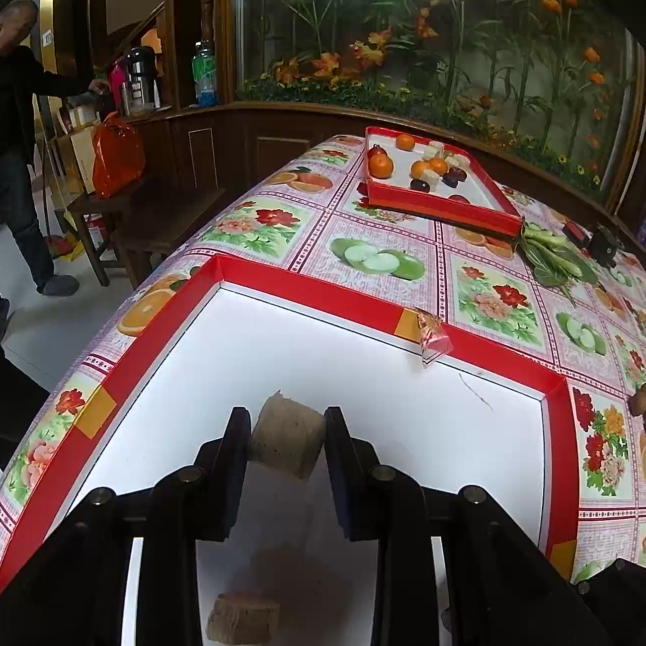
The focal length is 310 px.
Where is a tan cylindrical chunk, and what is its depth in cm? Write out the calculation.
Location: (286, 440)
Edge pixels: (275, 470), (301, 403)
Span in the image = √((301 − 275)² + (470 − 403)²) = 72 px
True span ≈ 2.6 cm
Distance from the camera = focal length × true span ÷ span in the image = 310 × 2.6 ÷ 72 = 11.2 cm
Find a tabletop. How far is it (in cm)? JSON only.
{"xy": [389, 259], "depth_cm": 25.8}
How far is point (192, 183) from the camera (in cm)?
122.5
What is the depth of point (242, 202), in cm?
30.8
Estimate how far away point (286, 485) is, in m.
0.132
